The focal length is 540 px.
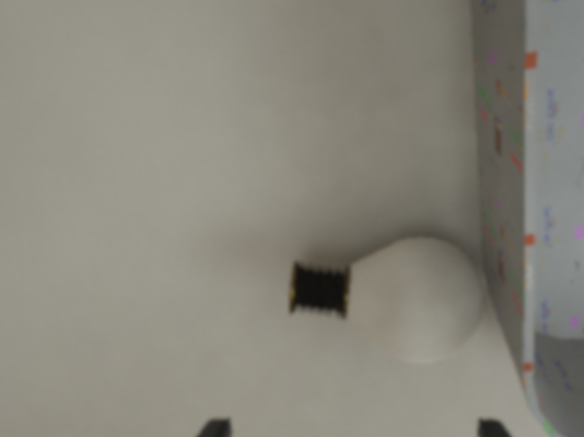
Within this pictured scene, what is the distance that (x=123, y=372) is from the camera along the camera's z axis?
31.6cm

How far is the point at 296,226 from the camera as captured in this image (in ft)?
0.86

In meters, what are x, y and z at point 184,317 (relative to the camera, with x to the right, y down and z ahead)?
(-0.057, 0.055, 0.294)

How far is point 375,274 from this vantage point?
0.23 metres

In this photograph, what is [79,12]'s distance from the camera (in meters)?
0.23

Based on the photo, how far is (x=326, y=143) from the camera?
24.2 centimetres

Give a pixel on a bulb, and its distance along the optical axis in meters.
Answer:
(401, 298), 0.214 meters

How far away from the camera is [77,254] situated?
283 mm

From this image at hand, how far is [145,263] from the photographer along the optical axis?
0.28 metres

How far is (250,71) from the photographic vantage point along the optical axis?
0.23 meters
